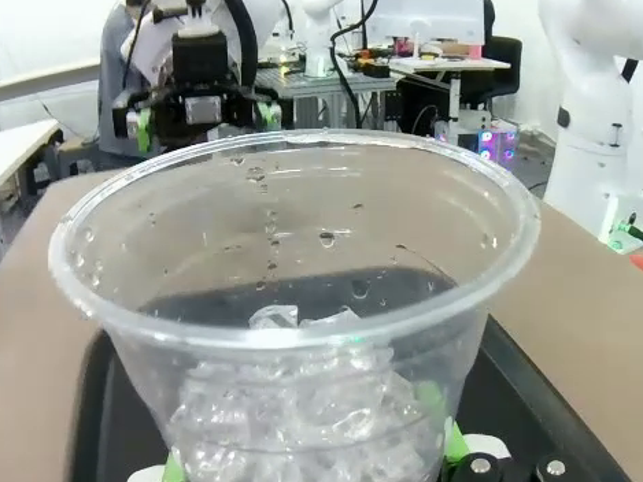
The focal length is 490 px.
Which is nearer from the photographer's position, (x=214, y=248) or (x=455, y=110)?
(x=214, y=248)

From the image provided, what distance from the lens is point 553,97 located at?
11.044ft

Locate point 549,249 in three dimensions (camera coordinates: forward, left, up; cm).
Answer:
(43.9, -21.7, -0.6)

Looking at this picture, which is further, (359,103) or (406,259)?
(359,103)

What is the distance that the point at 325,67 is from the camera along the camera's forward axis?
2.287 m

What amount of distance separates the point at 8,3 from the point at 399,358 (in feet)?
13.719

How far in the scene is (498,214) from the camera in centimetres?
11.4

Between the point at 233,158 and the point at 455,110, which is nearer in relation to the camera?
the point at 233,158

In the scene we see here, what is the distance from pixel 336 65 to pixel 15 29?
2.670m

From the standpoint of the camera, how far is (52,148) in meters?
2.484

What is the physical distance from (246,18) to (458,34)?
1.923 meters

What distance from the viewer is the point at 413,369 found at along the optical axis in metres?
0.083

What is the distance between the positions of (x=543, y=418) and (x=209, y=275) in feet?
0.703

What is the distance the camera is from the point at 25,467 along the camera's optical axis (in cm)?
22.1

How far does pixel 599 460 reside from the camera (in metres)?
0.210

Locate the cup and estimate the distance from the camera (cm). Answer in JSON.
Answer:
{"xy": [300, 336], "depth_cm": 7.3}

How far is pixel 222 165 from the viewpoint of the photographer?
0.148 meters

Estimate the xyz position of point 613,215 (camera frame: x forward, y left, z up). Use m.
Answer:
(0.616, -0.412, 0.043)
